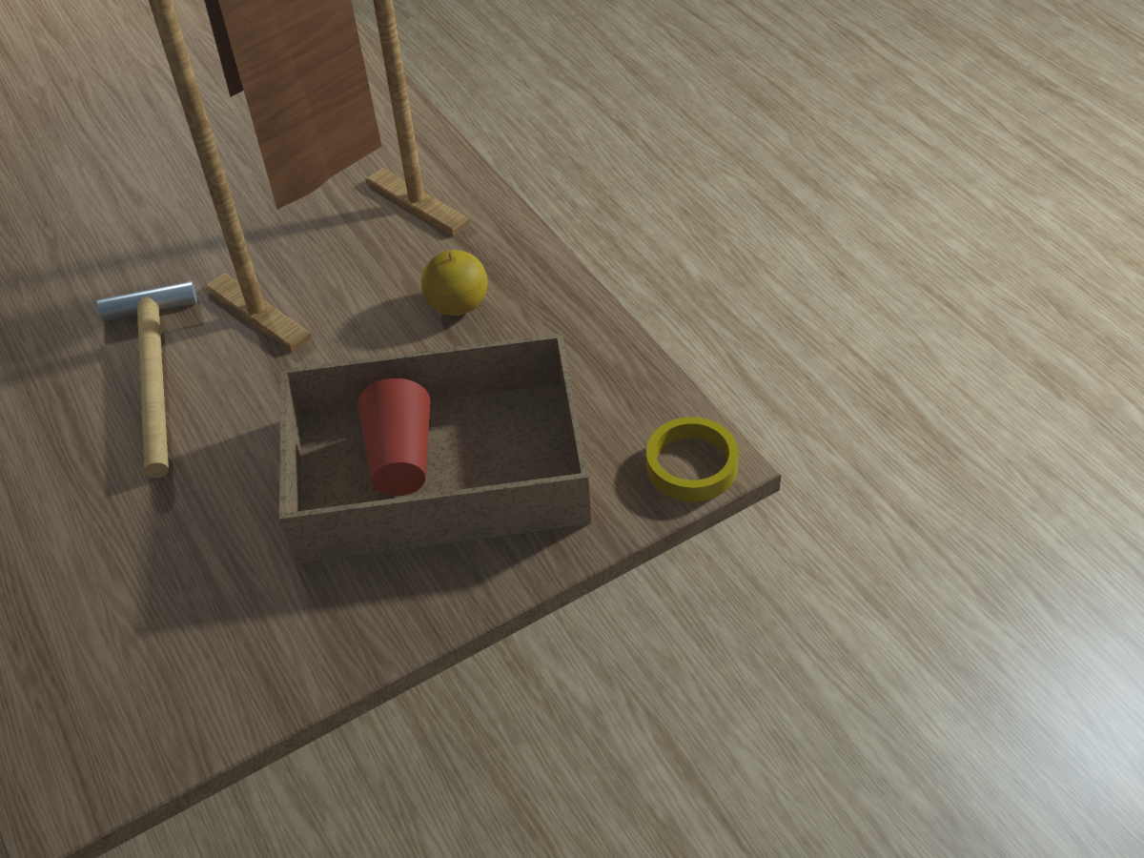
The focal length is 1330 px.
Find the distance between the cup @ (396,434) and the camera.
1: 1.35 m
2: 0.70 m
1
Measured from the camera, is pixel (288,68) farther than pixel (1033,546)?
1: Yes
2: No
2
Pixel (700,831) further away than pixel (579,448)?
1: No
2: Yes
2
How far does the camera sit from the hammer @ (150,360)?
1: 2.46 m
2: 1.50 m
2
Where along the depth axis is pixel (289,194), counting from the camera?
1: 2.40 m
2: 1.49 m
2
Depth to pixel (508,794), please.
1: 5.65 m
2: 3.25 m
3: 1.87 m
3
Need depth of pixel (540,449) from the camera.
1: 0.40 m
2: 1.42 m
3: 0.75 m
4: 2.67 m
2
